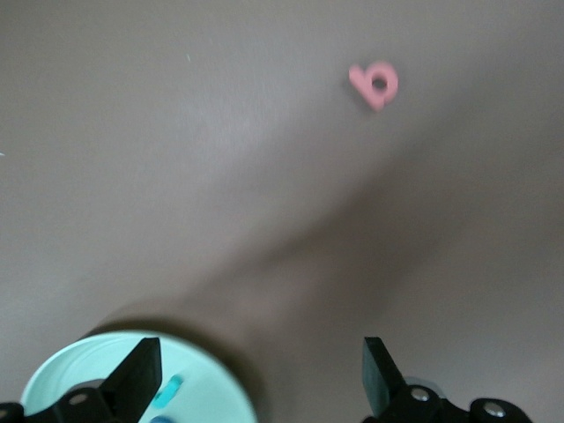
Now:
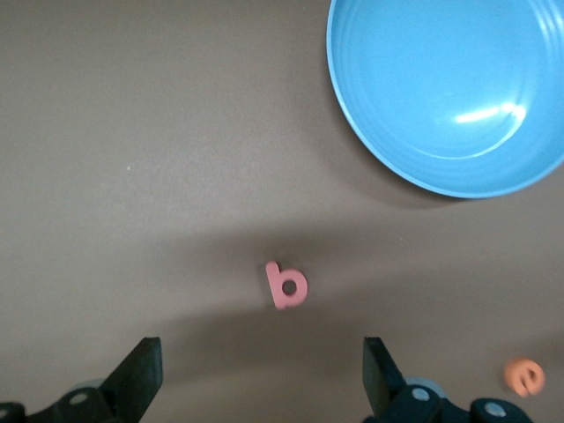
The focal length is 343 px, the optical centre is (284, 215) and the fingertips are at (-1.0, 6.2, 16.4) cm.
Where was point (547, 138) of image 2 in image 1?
out of view
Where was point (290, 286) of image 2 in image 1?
[381, 81]
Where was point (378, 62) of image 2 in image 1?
out of view
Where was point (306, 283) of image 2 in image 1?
[395, 72]
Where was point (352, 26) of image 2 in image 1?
out of view
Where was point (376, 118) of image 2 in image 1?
out of view
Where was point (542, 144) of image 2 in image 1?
out of view
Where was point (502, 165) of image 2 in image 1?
out of view
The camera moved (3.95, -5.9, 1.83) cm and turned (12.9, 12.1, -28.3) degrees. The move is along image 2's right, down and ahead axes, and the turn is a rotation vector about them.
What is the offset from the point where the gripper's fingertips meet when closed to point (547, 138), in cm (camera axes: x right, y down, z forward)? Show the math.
Match in image 1: out of view, so can't triangulate
Estimated depth ≈ 24.3 cm
Right of the camera ≈ 18.9 cm
Down from the camera ≈ -5.5 cm
From the fingertips = (right, down, depth) - fingertips = (18.9, -5.5, 24.3) - (-1.0, 6.2, 16.4) = (19.9, -11.7, 7.9) cm
Between the fingers? no
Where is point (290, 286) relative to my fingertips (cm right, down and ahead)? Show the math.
Match in image 1: (381, 81)
Lens distortion: small
Without the rotation = (381, 81) rotated by (-12.9, -12.1, 28.3) degrees = (335, 204)
Disparity in y = 204 - 286 = -82 px
Pixels from centre = 204 - 215 = -11 px
Depth = (focal length * move down - pixels from centre * move ahead) / disparity = (343 * (-5.9) - (-11) * 1.83) / (-82) = (-2023.7 - (-20.13)) / (-82) = -2003.57 / (-82) = 24.4 cm
Right of the camera = (x - centre x) * depth / focal length = (290 - 284) * 24.4 / 343 = 0.4 cm
Down from the camera = (y - centre y) * depth / focal length = (286 - 215) * 24.4 / 343 = 5.1 cm
From the fingertips = (right, down, depth) - fingertips = (0.4, 5.1, 24.4) - (-1.0, 6.2, 16.4) = (1.4, -1.1, 8.0) cm
Between the fingers? no
